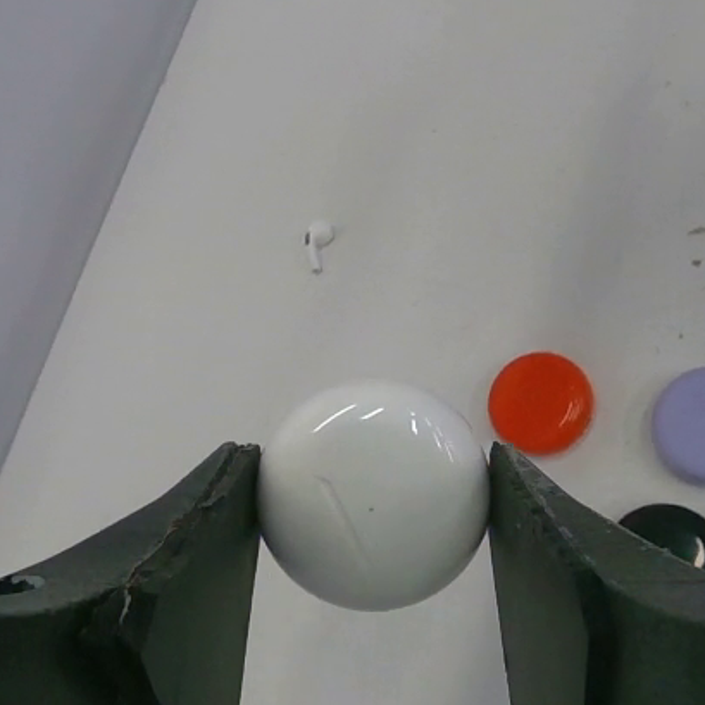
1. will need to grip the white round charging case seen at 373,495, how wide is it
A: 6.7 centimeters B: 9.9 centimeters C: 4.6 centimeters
C
